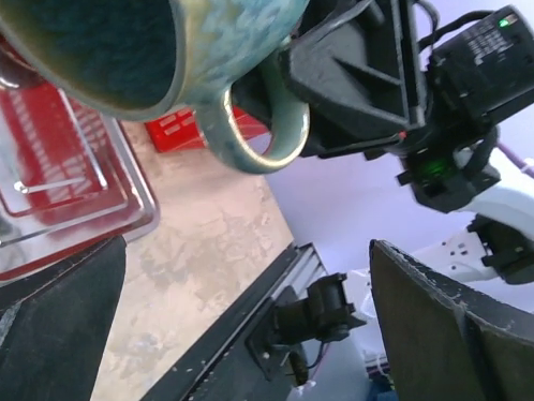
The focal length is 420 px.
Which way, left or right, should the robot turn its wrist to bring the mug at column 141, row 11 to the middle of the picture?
left
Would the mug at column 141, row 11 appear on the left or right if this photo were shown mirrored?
right
